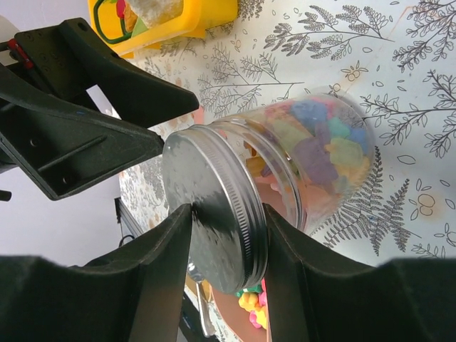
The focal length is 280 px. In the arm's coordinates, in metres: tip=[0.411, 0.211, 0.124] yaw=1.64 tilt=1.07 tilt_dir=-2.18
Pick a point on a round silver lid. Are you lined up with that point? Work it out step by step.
Round silver lid: pixel (204, 174)
Going straight down, the gripper lands at: (225, 210)
Error right in the picture ≈ 0.009 m, ignoring height (the point only appears left of the landing spot because of the viewpoint)
Error up in the picture ≈ 0.025 m
Picture right, in the arm's axes = (cos(yaw), sin(yaw)) = (cos(1.64), sin(1.64)) = (-0.069, 0.998)
Picture up, in the arm's axes = (-sin(yaw), cos(yaw)) = (-0.998, -0.069)
Move = error right * picture right + error up * picture up = 0.009 * (-0.069, 0.998) + 0.025 * (-0.998, -0.069) = (-0.026, 0.007) m
New position = tip + move = (0.411, 0.211) + (-0.026, 0.007) = (0.385, 0.218) m
Distance to move = sqrt((-0.026)^2 + 0.007^2) = 0.027 m
Lined up (within 0.02 m)? 0.027 >= 0.02, so no
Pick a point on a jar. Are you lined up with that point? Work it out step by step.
Jar: pixel (296, 156)
Going straight down, the gripper lands at: (225, 210)
Error right in the picture ≈ 0.020 m
Error up in the picture ≈ 0.030 m
Picture right, in the arm's axes = (cos(yaw), sin(yaw)) = (cos(1.64), sin(1.64)) = (-0.069, 0.998)
Picture up, in the arm's axes = (-sin(yaw), cos(yaw)) = (-0.998, -0.069)
Move = error right * picture right + error up * picture up = 0.020 * (-0.069, 0.998) + 0.030 * (-0.998, -0.069) = (-0.031, 0.018) m
New position = tip + move = (0.411, 0.211) + (-0.031, 0.018) = (0.380, 0.229) m
Distance to move = sqrt((-0.031)^2 + 0.018^2) = 0.036 m
Lined up (within 0.02 m)? 0.036 >= 0.02, so no
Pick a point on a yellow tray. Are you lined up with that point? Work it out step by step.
Yellow tray: pixel (201, 14)
Going straight down, the gripper lands at: (225, 210)
Error right in the picture ≈ -0.124 m
Error up in the picture ≈ 0.126 m
Picture right, in the arm's axes = (cos(yaw), sin(yaw)) = (cos(1.64), sin(1.64)) = (-0.069, 0.998)
Picture up, in the arm's axes = (-sin(yaw), cos(yaw)) = (-0.998, -0.069)
Move = error right * picture right + error up * picture up = -0.124 * (-0.069, 0.998) + 0.126 * (-0.998, -0.069) = (-0.117, -0.132) m
New position = tip + move = (0.411, 0.211) + (-0.117, -0.132) = (0.294, 0.079) m
Distance to move = sqrt((-0.117)^2 + (-0.132)^2) = 0.176 m
Lined up (within 0.02 m)? 0.176 >= 0.02, so no
